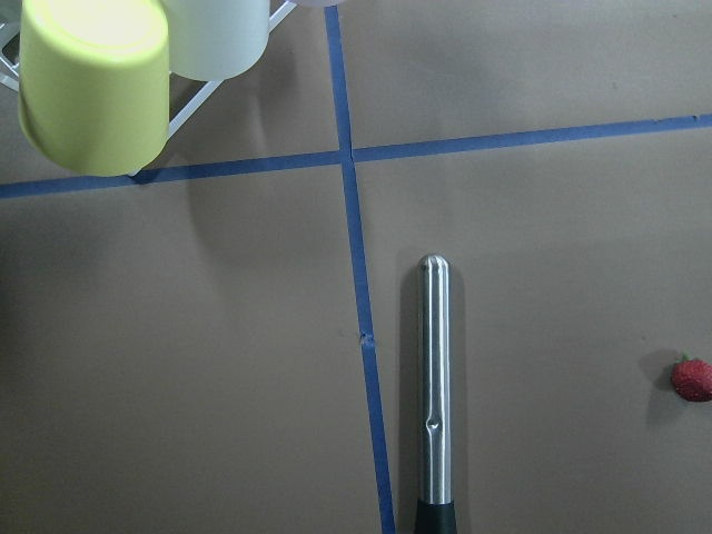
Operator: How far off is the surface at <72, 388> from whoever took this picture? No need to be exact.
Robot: It's roughly 37 cm from the lens.
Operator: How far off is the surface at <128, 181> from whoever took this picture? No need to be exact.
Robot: It's roughly 37 cm from the lens.
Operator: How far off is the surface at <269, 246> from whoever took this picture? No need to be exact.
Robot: It's roughly 37 cm from the lens.
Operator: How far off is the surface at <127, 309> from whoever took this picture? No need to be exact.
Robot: It's roughly 37 cm from the lens.
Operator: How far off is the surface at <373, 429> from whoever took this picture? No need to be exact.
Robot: It's roughly 38 cm from the lens.
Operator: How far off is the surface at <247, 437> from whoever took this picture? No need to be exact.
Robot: It's roughly 37 cm from the lens.
